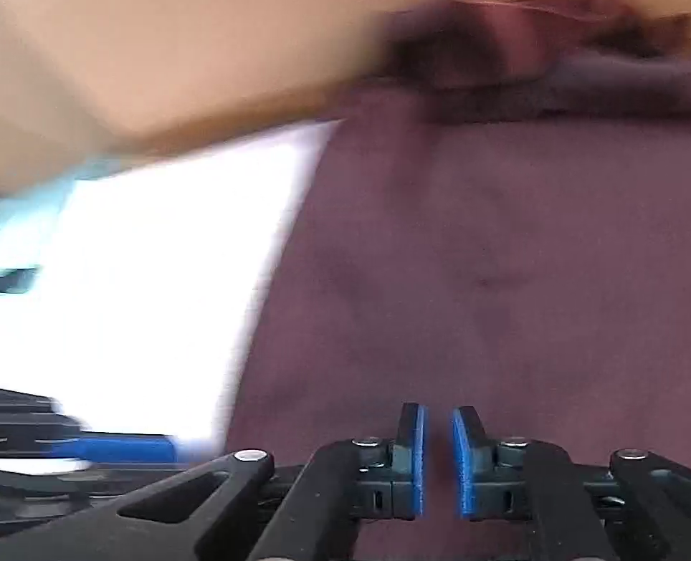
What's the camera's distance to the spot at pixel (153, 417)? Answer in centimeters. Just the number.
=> 26.1
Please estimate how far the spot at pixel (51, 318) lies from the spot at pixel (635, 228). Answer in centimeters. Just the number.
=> 39.5
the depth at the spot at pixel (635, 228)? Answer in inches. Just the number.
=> 7.1
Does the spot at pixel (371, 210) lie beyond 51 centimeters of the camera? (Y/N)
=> N
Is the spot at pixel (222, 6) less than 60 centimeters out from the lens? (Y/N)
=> Y
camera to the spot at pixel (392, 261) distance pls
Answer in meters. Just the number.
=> 0.218
